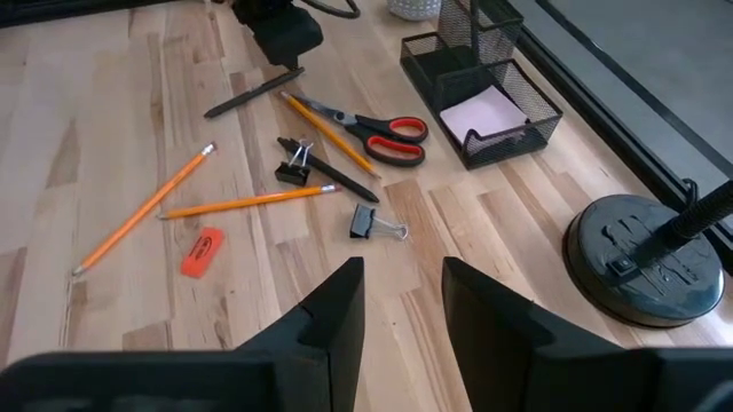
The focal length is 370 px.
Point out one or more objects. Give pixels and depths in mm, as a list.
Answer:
- pencil (323, 128): 436 mm
- black organizer (481, 85): 448 mm

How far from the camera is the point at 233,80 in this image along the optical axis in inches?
19.30

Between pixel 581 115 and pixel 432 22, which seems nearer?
pixel 581 115

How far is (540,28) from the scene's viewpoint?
6.652ft

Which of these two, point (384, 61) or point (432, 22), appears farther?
point (432, 22)

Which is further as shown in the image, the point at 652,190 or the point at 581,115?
the point at 581,115

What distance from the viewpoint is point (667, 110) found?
1697 mm

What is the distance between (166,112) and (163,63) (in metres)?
0.105

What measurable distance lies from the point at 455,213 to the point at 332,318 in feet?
1.072

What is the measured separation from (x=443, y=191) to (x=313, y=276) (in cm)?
16.2

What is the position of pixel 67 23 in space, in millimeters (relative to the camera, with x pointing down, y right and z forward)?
(-280, -467, 561)

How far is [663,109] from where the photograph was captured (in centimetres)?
170.1

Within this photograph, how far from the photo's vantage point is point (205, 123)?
17.61 inches

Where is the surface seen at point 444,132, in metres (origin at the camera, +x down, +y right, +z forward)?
(-0.088, 0.084, 0.439)

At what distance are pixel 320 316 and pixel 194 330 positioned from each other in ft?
0.977

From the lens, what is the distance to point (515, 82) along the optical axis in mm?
440

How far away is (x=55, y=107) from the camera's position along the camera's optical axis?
0.461 metres

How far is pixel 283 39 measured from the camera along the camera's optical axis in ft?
1.211
